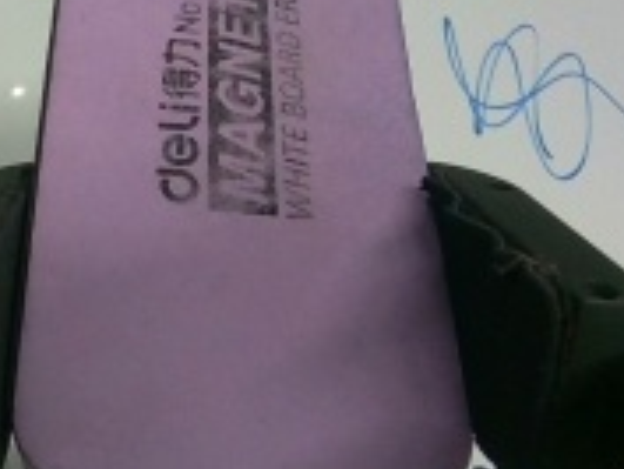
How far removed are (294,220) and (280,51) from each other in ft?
0.07

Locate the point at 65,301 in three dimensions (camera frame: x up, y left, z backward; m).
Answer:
(-0.007, 0.026, -0.077)

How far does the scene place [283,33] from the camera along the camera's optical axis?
97 millimetres

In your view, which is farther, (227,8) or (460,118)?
(460,118)

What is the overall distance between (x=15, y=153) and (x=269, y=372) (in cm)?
15.0

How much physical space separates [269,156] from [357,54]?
0.78 inches

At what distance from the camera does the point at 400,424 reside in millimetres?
84

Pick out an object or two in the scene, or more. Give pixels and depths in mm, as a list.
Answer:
- eraser (237, 160): 88 mm
- blue scribble (551, 93): 294 mm

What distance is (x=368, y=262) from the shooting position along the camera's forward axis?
0.09m

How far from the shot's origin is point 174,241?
0.271 ft

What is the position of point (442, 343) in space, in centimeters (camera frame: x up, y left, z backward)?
(-1.2, -1.4, -8.9)

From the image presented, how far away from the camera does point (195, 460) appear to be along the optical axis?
0.250 ft

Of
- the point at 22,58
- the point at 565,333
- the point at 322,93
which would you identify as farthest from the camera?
the point at 22,58

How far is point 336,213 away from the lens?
90 mm

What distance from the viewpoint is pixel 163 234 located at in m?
0.08

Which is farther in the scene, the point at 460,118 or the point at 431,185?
the point at 460,118

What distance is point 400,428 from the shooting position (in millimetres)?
84
